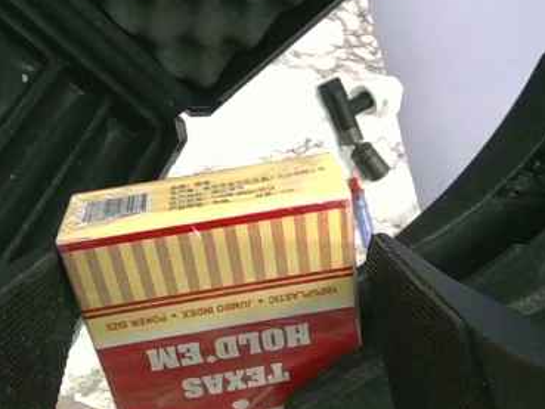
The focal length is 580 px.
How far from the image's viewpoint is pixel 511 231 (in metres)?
0.164

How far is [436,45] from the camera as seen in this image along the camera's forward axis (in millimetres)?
726

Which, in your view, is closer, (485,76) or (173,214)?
(173,214)

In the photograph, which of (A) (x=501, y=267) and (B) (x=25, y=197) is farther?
(B) (x=25, y=197)

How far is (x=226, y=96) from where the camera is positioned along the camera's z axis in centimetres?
45.8

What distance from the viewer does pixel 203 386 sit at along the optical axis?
15.0 centimetres

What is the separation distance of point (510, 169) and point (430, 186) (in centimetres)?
64.9

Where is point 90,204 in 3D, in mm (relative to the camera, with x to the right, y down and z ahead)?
(-43, 0, 136)

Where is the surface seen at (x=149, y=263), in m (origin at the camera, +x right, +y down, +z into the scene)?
(-0.027, 0.013, 0.129)

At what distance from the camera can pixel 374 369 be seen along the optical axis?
14.8cm

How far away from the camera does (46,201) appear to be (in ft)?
1.314

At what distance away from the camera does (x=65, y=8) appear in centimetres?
38.9

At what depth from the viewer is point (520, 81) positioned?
2.208 ft

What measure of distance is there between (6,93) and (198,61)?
0.144m

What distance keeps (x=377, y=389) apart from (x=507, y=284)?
0.042 metres

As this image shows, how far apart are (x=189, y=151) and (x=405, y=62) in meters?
0.372

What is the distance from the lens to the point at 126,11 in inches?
16.49

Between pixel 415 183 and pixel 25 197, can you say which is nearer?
pixel 25 197

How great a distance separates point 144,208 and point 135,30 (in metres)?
0.334

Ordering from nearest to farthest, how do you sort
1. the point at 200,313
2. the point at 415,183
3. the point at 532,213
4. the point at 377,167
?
the point at 200,313 < the point at 532,213 < the point at 377,167 < the point at 415,183

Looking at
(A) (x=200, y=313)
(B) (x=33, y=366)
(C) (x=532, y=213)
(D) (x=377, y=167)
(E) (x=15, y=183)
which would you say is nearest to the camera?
(B) (x=33, y=366)

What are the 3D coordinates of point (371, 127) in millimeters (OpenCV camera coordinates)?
(119, -94, 704)

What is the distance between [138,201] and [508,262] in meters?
0.090
